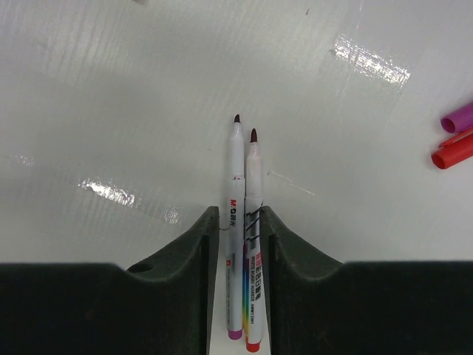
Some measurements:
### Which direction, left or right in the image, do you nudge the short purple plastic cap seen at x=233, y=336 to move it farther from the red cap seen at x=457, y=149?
left

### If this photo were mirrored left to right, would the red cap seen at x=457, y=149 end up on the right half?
no

